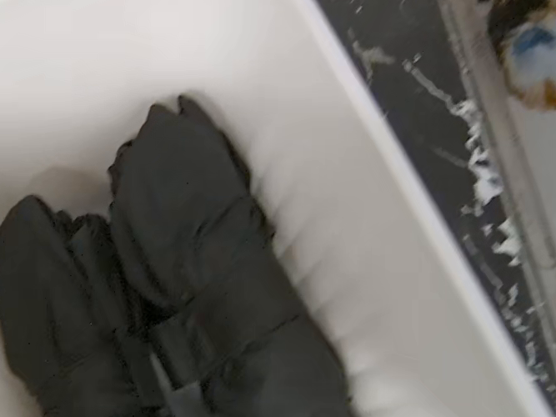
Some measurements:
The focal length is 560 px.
<question>Estimate the true distance between the stowed umbrella at pixel <86, 383> and the storage box at pixel <389, 268>.</question>
<answer>~12.2 centimetres</answer>
<question>which is deeper the storage box at pixel <389, 268> or the spot at pixel <240, 136></question>
<answer>the spot at pixel <240, 136></answer>
<question>Estimate depth: the stowed umbrella at pixel <86, 383>.</question>
<answer>~21.4 centimetres</answer>
<question>Which one is more in the foreground, the spot at pixel <275, 324> or the spot at pixel <471, 377>?</question>
<answer>the spot at pixel <471, 377></answer>
<question>what is distance of the spot at pixel <41, 33> to the camera</question>
<answer>~21.9 centimetres</answer>
<question>Along the viewing direction, how far away is the spot at pixel <93, 73>?</question>
<answer>~24.6 centimetres</answer>
<question>What is the true 3D distance from the spot at pixel <201, 186> to the spot at pixel <41, 33>?</question>
<answer>~8.8 centimetres</answer>
